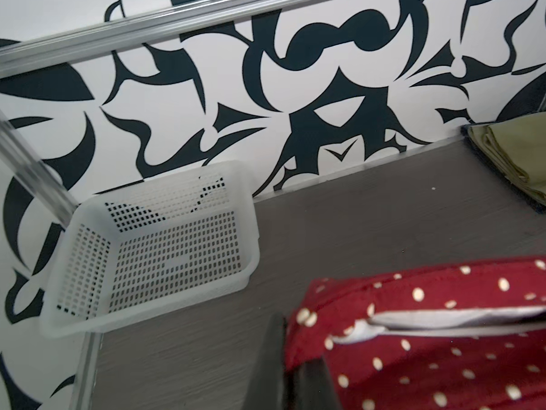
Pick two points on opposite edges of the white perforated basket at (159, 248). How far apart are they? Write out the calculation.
Actual size ≈ 36.2 cm
Edges: (49, 278), (255, 217)
Apparent size = √((255 - 49)² + (278 - 217)²) = 215 px
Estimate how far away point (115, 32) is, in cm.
44.2
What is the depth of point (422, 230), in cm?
61.2
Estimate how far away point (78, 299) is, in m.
0.536
